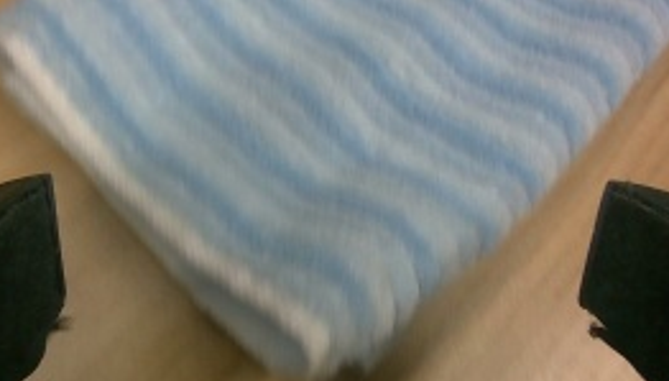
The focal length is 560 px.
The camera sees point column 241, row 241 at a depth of 5 inches.
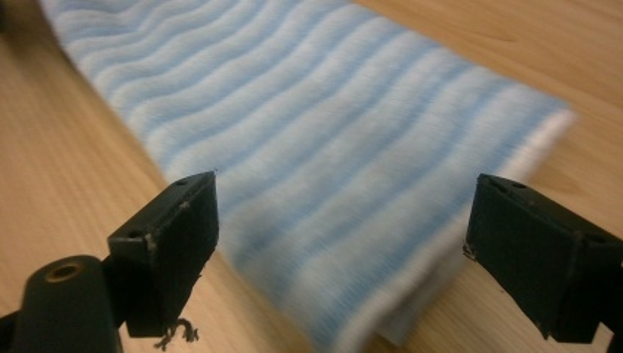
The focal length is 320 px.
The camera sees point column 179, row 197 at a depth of 3 inches.
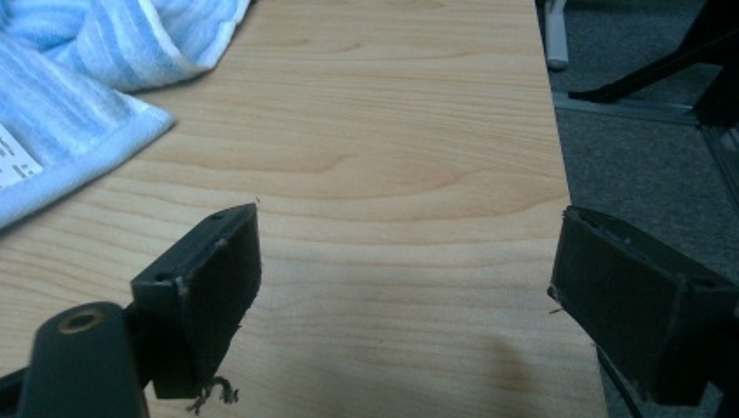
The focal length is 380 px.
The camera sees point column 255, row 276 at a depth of 4 inches.
